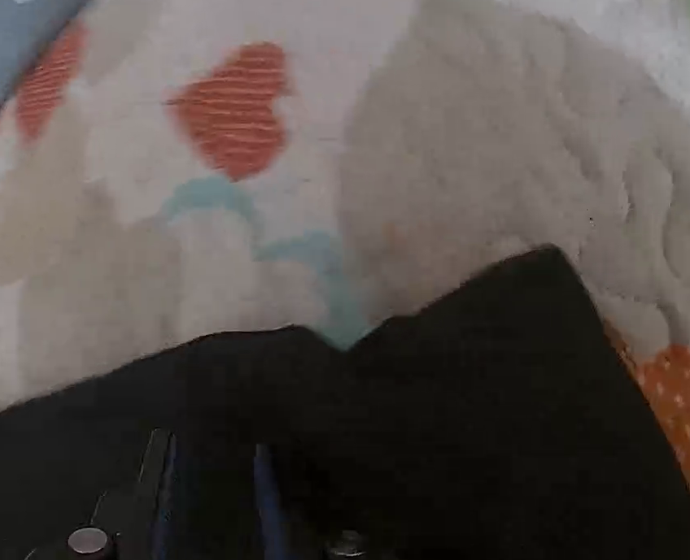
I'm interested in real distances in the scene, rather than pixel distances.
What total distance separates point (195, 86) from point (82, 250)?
0.303 feet

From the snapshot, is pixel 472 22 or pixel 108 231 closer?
pixel 472 22

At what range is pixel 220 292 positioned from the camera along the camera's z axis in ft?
0.540

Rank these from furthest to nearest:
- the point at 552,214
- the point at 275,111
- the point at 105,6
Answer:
the point at 105,6
the point at 275,111
the point at 552,214

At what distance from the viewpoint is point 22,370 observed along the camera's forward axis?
202 mm

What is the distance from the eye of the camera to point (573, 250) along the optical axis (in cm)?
11.5

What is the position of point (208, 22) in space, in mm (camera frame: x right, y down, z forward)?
(-57, -123, 208)

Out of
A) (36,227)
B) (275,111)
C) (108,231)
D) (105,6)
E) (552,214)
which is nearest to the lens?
(552,214)

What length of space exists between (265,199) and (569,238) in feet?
0.332

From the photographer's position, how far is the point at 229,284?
16.4cm

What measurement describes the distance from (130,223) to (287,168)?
7.8 centimetres

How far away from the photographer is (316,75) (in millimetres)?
171

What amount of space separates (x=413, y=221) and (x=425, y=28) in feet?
0.225

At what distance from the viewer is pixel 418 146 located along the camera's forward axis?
0.474 ft

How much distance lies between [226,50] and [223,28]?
0.015 meters

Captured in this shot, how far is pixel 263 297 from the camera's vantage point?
157 millimetres

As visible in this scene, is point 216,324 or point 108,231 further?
point 108,231

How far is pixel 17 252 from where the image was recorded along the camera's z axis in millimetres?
235

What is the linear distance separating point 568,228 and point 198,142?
0.143 meters

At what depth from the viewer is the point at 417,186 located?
5.59 inches

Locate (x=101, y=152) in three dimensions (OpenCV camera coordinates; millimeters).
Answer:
(-118, -66, 222)

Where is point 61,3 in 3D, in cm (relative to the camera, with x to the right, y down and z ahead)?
(-18.5, -20.3, 27.3)

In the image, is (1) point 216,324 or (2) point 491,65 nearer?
(2) point 491,65
